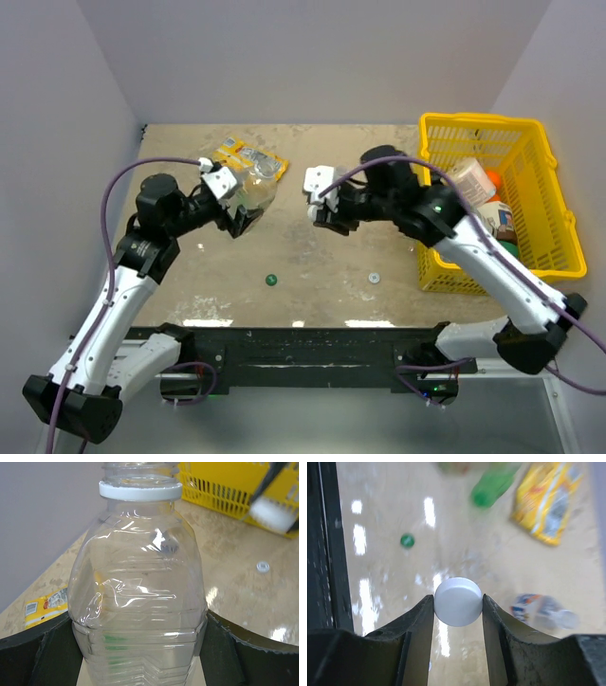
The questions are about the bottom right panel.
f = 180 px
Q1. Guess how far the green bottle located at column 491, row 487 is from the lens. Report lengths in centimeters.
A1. 36.7 cm

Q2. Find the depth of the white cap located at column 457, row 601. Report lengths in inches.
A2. 5.4 in

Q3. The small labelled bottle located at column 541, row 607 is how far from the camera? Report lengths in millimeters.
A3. 320 mm

